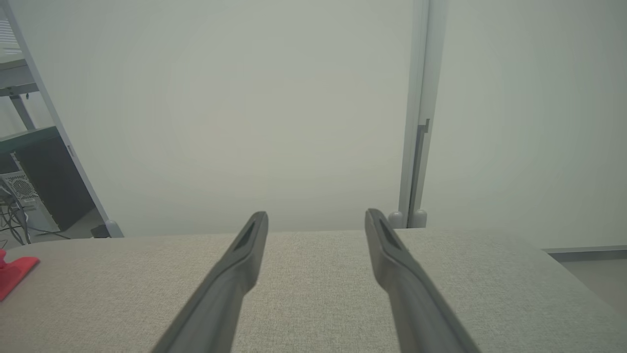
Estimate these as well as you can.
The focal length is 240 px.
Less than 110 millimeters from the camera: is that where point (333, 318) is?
No
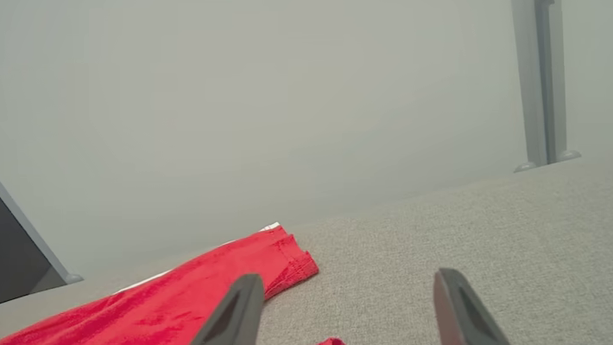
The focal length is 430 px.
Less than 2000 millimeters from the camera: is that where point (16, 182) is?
Yes
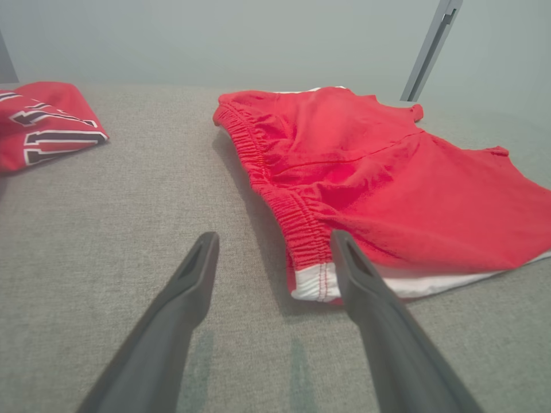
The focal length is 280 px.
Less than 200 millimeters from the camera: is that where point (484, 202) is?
No
